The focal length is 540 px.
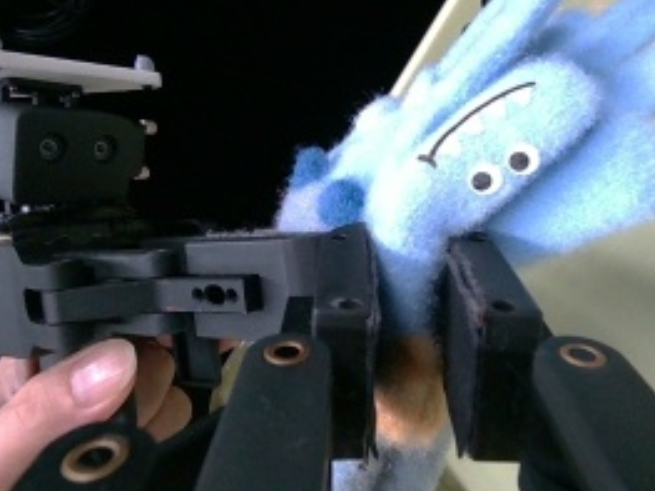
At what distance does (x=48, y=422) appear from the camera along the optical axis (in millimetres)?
144

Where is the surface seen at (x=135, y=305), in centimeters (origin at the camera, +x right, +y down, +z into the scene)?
(-4.6, 1.4, 13.2)

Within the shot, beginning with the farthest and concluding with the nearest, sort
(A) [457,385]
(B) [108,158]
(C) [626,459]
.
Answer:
1. (B) [108,158]
2. (A) [457,385]
3. (C) [626,459]

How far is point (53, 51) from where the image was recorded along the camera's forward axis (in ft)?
2.39

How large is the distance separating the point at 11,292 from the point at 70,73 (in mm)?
78

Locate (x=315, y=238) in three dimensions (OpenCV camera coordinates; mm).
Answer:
(-2, -2, 115)

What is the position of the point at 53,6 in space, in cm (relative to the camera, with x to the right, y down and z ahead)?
(-35.9, -31.4, 71.0)

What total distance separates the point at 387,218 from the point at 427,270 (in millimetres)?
11

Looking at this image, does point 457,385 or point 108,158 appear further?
point 108,158

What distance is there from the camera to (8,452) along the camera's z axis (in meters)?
0.15

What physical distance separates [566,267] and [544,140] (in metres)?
0.15

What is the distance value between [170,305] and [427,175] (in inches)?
2.91

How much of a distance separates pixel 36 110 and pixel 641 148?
165 millimetres

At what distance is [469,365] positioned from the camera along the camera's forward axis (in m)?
0.07

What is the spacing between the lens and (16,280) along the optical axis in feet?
0.45

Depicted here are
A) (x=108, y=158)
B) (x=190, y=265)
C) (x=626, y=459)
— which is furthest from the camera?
(x=108, y=158)

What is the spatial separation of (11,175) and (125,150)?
0.04m

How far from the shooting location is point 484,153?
3.30 inches

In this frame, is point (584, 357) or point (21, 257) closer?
point (584, 357)

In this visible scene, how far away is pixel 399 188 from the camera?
88 mm

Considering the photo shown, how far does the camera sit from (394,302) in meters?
0.09

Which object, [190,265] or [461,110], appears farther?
[190,265]

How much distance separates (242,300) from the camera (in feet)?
0.40
